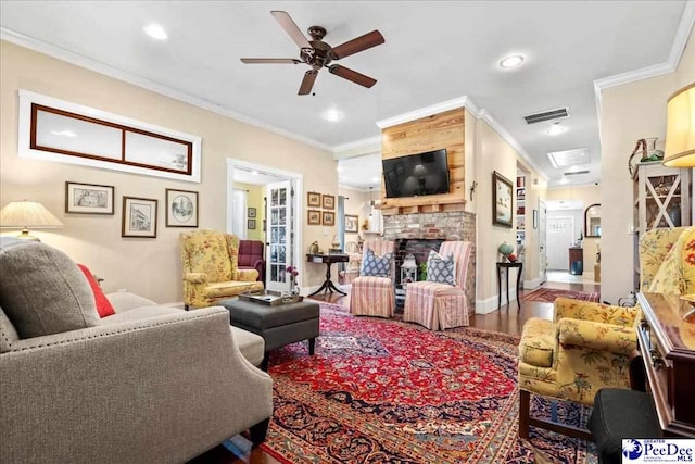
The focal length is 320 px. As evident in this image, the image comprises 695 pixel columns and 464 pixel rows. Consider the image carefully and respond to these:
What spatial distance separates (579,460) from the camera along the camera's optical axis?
1.43 m

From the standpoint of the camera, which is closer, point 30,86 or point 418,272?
point 30,86

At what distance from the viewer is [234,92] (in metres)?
4.10

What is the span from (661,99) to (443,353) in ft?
11.3

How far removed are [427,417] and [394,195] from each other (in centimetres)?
341

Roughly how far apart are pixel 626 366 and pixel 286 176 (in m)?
5.00

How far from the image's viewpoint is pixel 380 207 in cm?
495

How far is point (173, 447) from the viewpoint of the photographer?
3.80 feet

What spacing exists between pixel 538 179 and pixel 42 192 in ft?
28.9

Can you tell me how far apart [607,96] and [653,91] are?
37cm

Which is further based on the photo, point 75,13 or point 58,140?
point 58,140

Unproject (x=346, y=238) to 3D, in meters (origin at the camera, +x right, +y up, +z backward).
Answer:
(-0.02, -0.21, -10.38)

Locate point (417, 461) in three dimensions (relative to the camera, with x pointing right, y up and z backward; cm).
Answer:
(31, -101, -143)

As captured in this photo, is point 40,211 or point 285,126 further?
point 285,126

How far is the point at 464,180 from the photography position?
4.21m

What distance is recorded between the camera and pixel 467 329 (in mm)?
3539

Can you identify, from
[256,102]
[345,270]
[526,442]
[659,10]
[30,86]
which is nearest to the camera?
[526,442]

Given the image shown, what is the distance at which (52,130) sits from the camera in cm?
323

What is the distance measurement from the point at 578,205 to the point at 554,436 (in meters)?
10.7

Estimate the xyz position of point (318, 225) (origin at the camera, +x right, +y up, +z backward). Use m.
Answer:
(-0.55, 0.12, -6.16)

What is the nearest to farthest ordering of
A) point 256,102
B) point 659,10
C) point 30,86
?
point 659,10 < point 30,86 < point 256,102

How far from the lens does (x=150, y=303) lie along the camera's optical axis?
2564mm

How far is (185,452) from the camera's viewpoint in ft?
3.93
